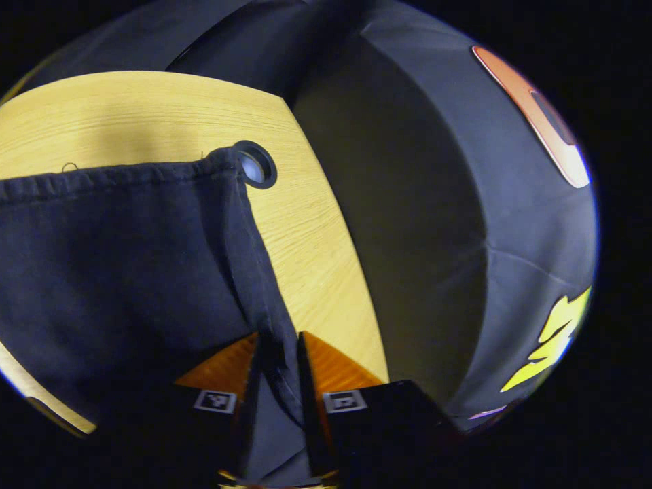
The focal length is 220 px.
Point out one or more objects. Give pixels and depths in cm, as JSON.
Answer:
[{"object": "cuffs", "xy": [101, 271], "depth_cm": 6.4}, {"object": "tabletop", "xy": [311, 244], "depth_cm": 25.5}]

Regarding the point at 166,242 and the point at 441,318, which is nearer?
the point at 166,242

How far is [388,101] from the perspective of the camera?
0.670ft

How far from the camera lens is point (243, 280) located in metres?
0.143

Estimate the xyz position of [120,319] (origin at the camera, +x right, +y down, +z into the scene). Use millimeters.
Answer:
(-100, 44, 66)

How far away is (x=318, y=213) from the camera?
28.5cm

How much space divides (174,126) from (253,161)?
0.316ft

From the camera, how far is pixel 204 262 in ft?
0.402

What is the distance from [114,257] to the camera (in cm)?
7.2

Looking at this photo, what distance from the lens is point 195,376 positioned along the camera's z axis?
0.214 ft

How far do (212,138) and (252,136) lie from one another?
62 mm

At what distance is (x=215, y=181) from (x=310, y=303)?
0.550 feet

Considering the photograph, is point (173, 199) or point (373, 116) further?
point (373, 116)

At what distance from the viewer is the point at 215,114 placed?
0.174 metres

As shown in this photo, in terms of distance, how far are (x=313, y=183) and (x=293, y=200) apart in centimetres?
6.7

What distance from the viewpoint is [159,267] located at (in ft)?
0.309

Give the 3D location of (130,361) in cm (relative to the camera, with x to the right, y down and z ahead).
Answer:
(-9.5, 7.0, 6.1)

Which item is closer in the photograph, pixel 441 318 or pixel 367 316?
pixel 441 318
